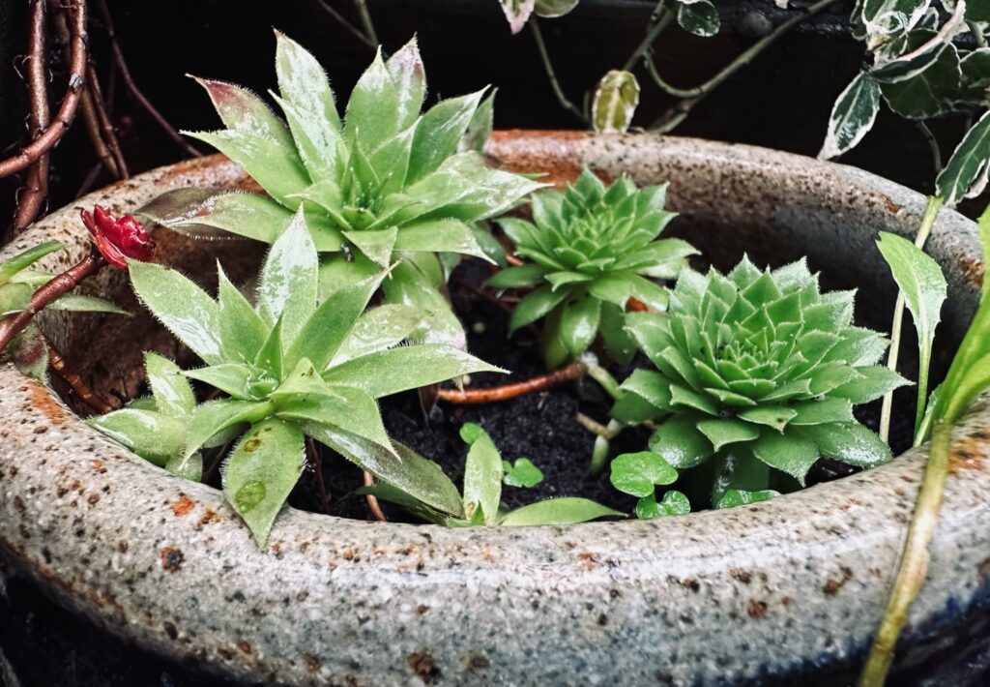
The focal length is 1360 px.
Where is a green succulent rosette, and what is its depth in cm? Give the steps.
Pixel: (358, 177)
Opposite edges: (189, 133), (506, 210)
Apparent span = √((506 − 189)² + (210 − 133)²) = 326 px
Actual span ≈ 8.9 cm
Distance from the camera = focal length × actual span ÷ apparent span = 1360 × 8.9 ÷ 326 = 37.1 cm
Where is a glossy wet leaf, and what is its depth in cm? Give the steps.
Pixel: (406, 368)
Opposite edges: (323, 375), (503, 370)
Apparent span = √((503 − 323)² + (375 − 370)²) = 180 px
Actual span ≈ 4.2 cm
Distance from the camera = focal length × actual span ÷ apparent span = 1360 × 4.2 ÷ 180 = 31.7 cm
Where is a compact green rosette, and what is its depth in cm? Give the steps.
Pixel: (284, 379)
Opposite edges: (148, 365), (495, 368)
Apparent span = √((495 − 148)² + (368 − 365)²) = 347 px
Actual span ≈ 8.1 cm
Distance from the camera = focal length × actual span ÷ apparent span = 1360 × 8.1 ÷ 347 = 31.7 cm
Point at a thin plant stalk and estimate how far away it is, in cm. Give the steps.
Pixel: (912, 558)
Opposite edges: (874, 685), (949, 423)
Apparent span = √((949 − 874)² + (685 − 423)²) = 273 px
Actual span ≈ 5.6 cm
Distance from the camera = focal length × actual span ÷ apparent span = 1360 × 5.6 ÷ 273 = 27.9 cm
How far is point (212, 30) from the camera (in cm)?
52.4
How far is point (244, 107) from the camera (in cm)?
37.7
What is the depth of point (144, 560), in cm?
27.5
